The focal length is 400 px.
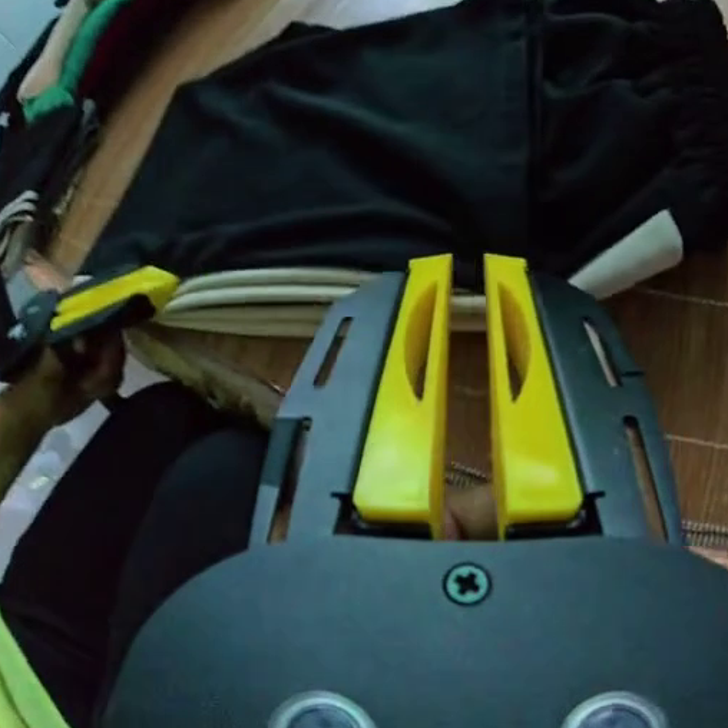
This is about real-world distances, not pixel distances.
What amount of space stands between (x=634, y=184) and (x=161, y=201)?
0.424 metres

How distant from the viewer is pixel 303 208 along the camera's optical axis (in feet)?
0.859

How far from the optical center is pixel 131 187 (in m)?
0.434

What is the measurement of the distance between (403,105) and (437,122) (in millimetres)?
40

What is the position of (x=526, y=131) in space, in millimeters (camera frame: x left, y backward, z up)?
(-81, -173, 122)

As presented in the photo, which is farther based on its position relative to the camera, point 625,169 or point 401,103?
point 401,103

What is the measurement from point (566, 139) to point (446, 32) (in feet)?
0.551

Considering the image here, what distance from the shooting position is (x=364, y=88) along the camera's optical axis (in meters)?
0.264

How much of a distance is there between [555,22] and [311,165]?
195mm

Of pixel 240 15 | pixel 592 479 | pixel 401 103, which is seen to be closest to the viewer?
pixel 592 479

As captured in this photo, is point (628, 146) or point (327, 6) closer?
point (628, 146)

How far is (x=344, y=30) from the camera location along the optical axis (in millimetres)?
288

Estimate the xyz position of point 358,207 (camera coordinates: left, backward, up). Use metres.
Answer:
(0.006, -0.235, 0.095)

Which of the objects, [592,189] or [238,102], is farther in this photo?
[238,102]

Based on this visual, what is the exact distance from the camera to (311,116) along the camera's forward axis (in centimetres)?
27.9

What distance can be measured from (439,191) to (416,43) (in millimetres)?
159

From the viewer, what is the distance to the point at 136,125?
0.555 metres

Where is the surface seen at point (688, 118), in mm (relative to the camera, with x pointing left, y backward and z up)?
(-143, -115, 109)

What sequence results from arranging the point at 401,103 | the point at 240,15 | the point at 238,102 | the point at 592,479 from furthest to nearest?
the point at 240,15
the point at 238,102
the point at 401,103
the point at 592,479

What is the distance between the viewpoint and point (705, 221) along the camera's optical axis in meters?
0.111

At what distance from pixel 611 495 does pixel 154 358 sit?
38.7 centimetres

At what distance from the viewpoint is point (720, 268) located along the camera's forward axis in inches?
5.40

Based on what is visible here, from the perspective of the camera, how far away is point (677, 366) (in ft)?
0.471
